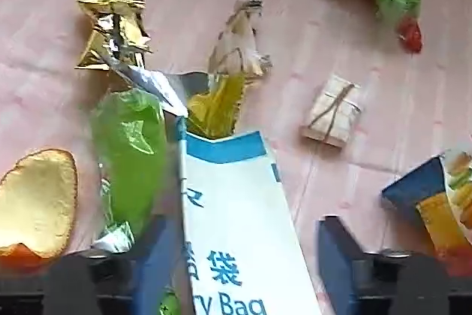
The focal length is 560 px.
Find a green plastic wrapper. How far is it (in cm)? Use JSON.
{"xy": [128, 145], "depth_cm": 22.3}
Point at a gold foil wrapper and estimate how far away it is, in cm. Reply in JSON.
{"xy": [109, 31], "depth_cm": 28.7}
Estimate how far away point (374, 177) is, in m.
0.287
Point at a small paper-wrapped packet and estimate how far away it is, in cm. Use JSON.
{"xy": [333, 113], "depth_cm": 29.3}
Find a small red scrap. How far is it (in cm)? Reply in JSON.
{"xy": [412, 34], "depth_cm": 35.4}
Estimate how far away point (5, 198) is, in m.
0.237
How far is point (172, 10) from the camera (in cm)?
34.1
